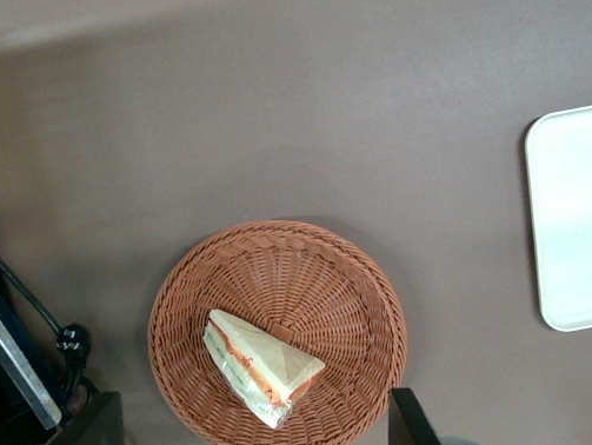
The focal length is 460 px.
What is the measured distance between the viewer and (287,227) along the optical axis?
496 millimetres

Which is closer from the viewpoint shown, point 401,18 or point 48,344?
point 401,18

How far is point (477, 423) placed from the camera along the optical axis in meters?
0.576

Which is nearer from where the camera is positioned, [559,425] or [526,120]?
[526,120]

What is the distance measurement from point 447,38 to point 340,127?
6.03 inches

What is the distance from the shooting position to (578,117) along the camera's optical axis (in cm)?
51.1

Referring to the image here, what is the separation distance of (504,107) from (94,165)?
479 millimetres

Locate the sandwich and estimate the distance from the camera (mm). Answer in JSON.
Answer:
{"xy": [260, 365], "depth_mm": 468}

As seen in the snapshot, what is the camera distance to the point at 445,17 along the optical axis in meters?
0.505

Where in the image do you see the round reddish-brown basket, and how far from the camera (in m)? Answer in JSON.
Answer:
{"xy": [336, 297], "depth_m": 0.543}

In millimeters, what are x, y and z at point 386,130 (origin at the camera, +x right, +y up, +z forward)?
(104, 106, 526)

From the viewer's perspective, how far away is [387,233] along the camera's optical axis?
0.544m

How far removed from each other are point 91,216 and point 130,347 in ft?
0.563

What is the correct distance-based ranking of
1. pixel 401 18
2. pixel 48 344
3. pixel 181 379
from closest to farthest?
pixel 401 18
pixel 181 379
pixel 48 344

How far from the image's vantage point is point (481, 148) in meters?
0.523

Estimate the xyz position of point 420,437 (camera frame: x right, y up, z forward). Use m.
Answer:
(0.032, -0.054, 0.112)

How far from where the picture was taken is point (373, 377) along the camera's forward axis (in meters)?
0.538

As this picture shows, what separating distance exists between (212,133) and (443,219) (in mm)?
289

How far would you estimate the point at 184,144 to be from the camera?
1.767ft
